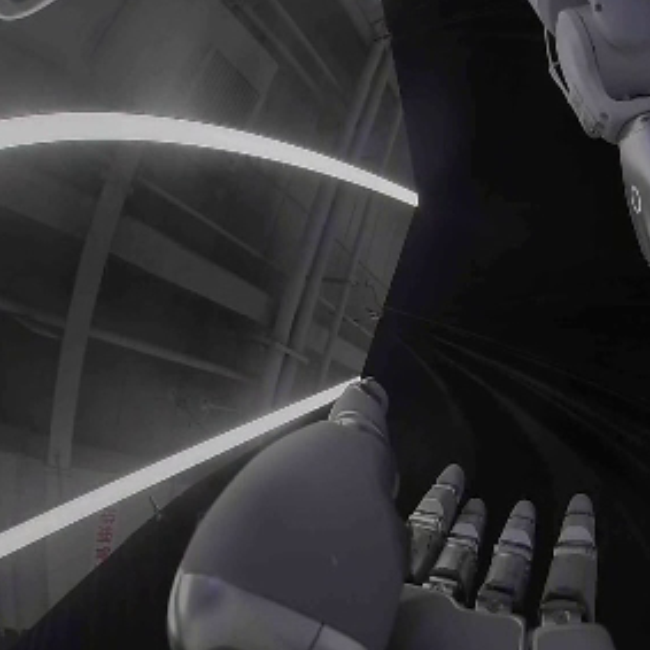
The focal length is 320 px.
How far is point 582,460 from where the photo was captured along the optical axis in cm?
67.3

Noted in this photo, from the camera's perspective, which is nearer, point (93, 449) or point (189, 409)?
point (93, 449)

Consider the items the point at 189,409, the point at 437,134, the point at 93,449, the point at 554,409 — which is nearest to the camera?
the point at 554,409

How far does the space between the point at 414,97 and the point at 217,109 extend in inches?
59.58

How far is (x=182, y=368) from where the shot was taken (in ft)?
7.69

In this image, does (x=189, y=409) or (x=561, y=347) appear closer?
(x=561, y=347)

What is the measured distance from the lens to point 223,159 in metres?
2.29

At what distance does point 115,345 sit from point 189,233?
32.54 inches

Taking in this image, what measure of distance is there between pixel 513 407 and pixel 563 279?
1.582 ft

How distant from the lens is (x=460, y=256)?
1.39 m

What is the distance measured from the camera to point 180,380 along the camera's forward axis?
7.671 ft

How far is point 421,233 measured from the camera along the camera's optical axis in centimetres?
159.6

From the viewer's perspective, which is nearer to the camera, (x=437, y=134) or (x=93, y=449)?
(x=437, y=134)

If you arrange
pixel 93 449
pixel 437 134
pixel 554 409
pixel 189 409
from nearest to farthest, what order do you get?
1. pixel 554 409
2. pixel 437 134
3. pixel 93 449
4. pixel 189 409

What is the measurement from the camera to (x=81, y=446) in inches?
70.55

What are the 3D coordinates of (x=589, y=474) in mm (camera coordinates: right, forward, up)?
(745, 633, -309)

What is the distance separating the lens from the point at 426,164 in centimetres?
143.6

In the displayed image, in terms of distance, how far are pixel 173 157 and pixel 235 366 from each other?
1383 mm

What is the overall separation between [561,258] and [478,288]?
1.244ft

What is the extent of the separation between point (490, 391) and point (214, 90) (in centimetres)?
235.9

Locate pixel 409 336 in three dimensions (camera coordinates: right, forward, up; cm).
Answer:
(39.7, 143.8, -3.7)

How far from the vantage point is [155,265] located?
1.94 metres

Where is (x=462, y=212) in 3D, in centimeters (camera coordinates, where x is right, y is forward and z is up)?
(64.3, 139.3, 45.3)
